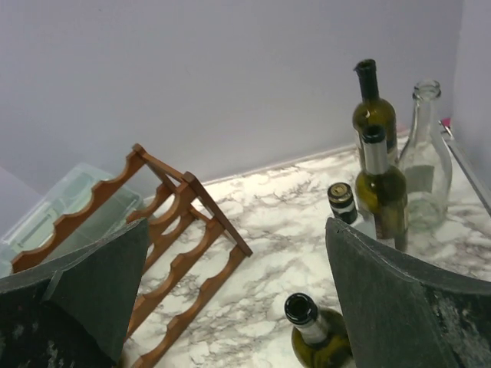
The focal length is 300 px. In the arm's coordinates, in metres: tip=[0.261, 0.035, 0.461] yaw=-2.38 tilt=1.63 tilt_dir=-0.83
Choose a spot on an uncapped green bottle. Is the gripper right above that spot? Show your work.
Uncapped green bottle: at (311, 326)
Going straight down, the gripper lands at: (329, 354)
Error right in the picture ≈ -0.003 m
Error up in the picture ≈ 0.007 m
Picture right, in the arm's axes = (cos(yaw), sin(yaw)) = (cos(-2.38), sin(-2.38)) = (-0.724, -0.690)
Picture up, in the arm's axes = (-sin(yaw), cos(yaw)) = (0.690, -0.724)
Move = error right × picture right + error up × picture up = -0.003 × (-0.724, -0.690) + 0.007 × (0.690, -0.724) = (0.007, -0.003) m
Target = tip + move = (0.261, 0.035) + (0.007, -0.003) = (0.268, 0.032) m
Distance to move = √(0.007² + (-0.003)²) = 0.008 m
Lined up (within 0.02 m)? 0.008 < 0.02, so yes
